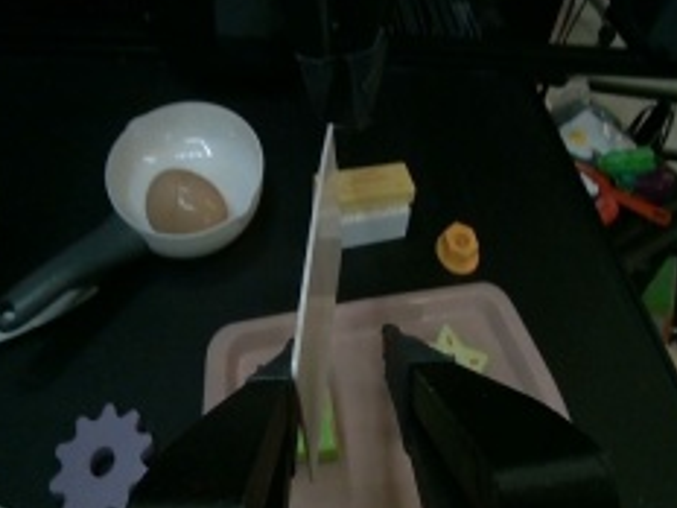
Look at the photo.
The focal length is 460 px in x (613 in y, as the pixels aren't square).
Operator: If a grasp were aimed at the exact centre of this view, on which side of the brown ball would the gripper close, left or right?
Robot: right
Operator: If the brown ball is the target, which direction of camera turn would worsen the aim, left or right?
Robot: right
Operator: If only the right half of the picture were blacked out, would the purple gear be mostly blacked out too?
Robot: no
